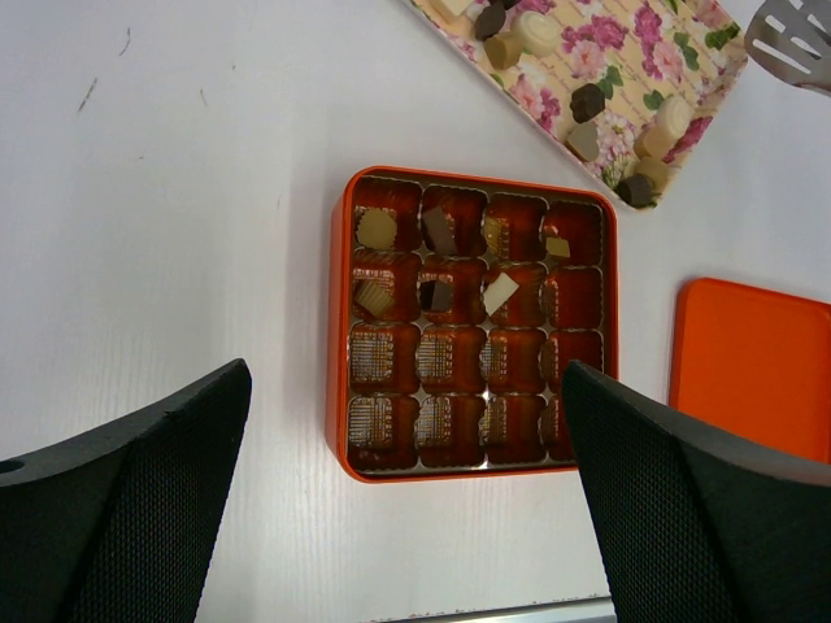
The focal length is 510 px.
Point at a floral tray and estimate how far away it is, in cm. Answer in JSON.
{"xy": [647, 51], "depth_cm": 42.1}
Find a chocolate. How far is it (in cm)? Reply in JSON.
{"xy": [587, 100], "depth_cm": 38.1}
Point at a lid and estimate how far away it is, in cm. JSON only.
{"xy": [751, 353], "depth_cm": 43.4}
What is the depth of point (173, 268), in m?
0.307
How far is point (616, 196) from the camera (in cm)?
39.0
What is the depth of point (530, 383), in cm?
35.1
